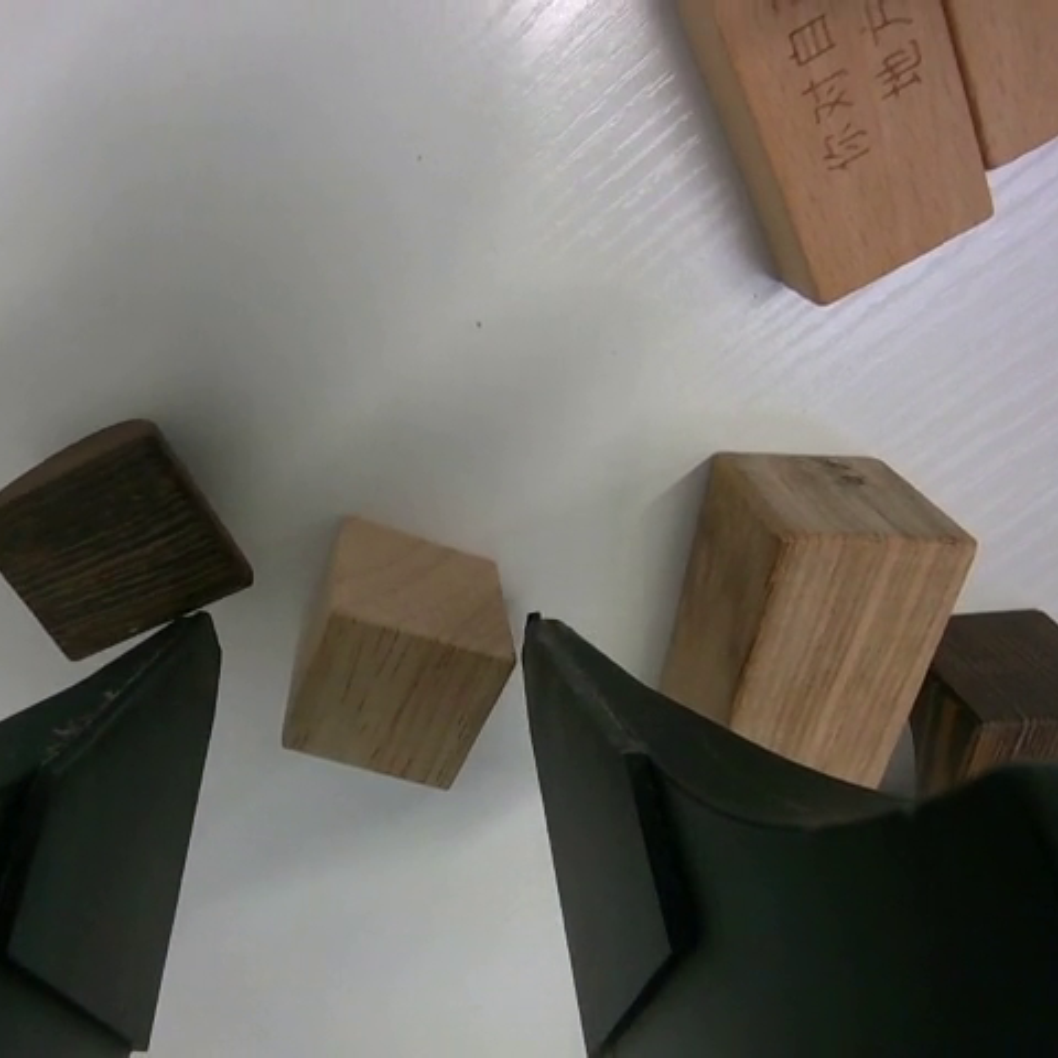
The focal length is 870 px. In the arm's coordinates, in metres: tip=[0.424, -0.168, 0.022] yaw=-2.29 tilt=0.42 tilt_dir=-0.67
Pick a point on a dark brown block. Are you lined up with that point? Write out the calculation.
Dark brown block: pixel (111, 541)
Spot straight below the gripper: (366, 637)
Offset right in the picture ≈ -0.038 m
Offset up in the picture ≈ 0.022 m
Picture right, in the arm's axes = (cos(yaw), sin(yaw)) = (cos(-2.29), sin(-2.29)) = (-0.659, -0.752)
Picture up, in the arm's axes = (-sin(yaw), cos(yaw)) = (0.752, -0.659)
Move = offset right × picture right + offset up × picture up = -0.038 × (-0.659, -0.752) + 0.022 × (0.752, -0.659) = (0.042, 0.014) m
Target = tip + move = (0.424, -0.168) + (0.042, 0.014) = (0.466, -0.154) m
Distance to move = √(0.042² + 0.014²) = 0.044 m
Lined up (within 0.02 m)? 0.044 ≥ 0.02, so no
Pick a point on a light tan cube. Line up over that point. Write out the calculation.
Light tan cube: pixel (397, 651)
Spot straight below the gripper: (366, 637)
Offset right in the picture ≈ 0.006 m
Offset up in the picture ≈ 0.010 m
Picture right, in the arm's axes = (cos(yaw), sin(yaw)) = (cos(-2.29), sin(-2.29)) = (-0.659, -0.752)
Picture up, in the arm's axes = (-sin(yaw), cos(yaw)) = (0.752, -0.659)
Move = offset right × picture right + offset up × picture up = 0.006 × (-0.659, -0.752) + 0.010 × (0.752, -0.659) = (0.004, -0.011) m
Target = tip + move = (0.424, -0.168) + (0.004, -0.011) = (0.428, -0.179) m
Distance to move = √(0.004² + (-0.011)²) = 0.012 m
Lined up to begin with (within 0.02 m)? 0.012 < 0.02, so yes
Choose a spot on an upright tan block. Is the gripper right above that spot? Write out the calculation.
Upright tan block: pixel (816, 607)
Spot straight below the gripper: (366, 637)
Offset right in the picture ≈ 0.067 m
Offset up in the picture ≈ 0.016 m
Picture right, in the arm's axes = (cos(yaw), sin(yaw)) = (cos(-2.29), sin(-2.29)) = (-0.659, -0.752)
Picture up, in the arm's axes = (-sin(yaw), cos(yaw)) = (0.752, -0.659)
Move = offset right × picture right + offset up × picture up = 0.067 × (-0.659, -0.752) + 0.016 × (0.752, -0.659) = (-0.032, -0.061) m
Target = tip + move = (0.424, -0.168) + (-0.032, -0.061) = (0.392, -0.229) m
Distance to move = √((-0.032)² + (-0.061)²) = 0.069 m
Lined up (within 0.02 m)? 0.069 ≥ 0.02, so no
